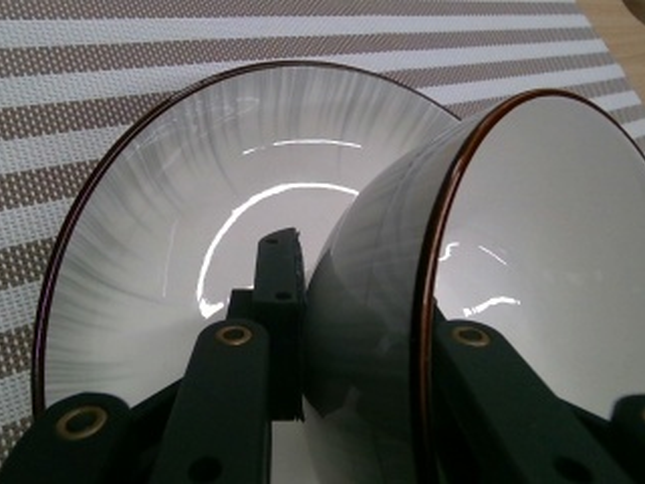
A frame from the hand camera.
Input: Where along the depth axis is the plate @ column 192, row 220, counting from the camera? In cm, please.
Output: Roughly 13.1 cm.
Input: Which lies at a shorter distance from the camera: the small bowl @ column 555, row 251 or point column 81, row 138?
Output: Point column 81, row 138.
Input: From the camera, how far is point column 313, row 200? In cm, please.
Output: Roughly 15.8 cm.
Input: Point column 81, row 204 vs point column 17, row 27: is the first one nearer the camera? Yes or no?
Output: Yes.
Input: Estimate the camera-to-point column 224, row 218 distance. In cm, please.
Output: Roughly 13.9 cm.
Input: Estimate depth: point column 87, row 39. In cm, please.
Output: Roughly 14.7 cm.
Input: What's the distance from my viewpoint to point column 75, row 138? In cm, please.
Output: Roughly 13.3 cm.
